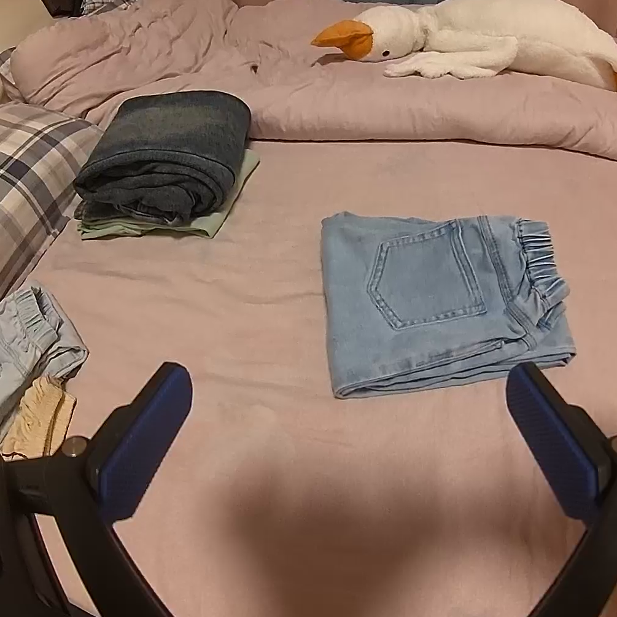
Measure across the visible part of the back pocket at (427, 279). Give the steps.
Actual size ≈ 9.8 cm
Edges: (370, 297), (471, 266)
Apparent size = sqrt((471 - 370)^2 + (297 - 266)^2) = 106 px
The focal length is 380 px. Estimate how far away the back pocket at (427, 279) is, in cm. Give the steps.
Depth = focal length * actual size / apparent size = 380 * 9.8 / 106 = 35.1 cm
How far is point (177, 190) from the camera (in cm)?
39.3
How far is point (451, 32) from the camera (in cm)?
66.5
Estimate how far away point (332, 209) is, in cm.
46.0
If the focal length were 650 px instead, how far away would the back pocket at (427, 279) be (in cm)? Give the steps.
Depth = focal length * actual size / apparent size = 650 * 9.8 / 106 = 60.1 cm
